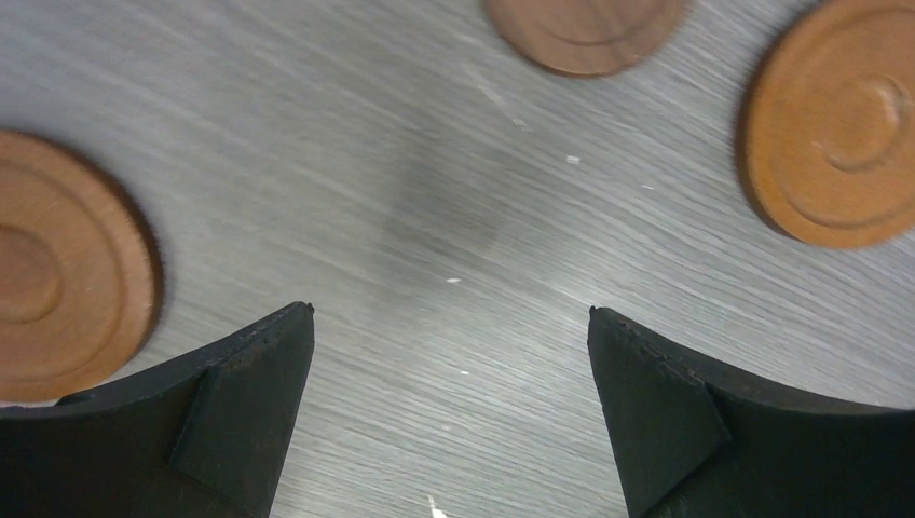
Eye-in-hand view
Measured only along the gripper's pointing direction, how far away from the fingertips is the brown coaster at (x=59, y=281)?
2.8 cm.
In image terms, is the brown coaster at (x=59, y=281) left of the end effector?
Yes.
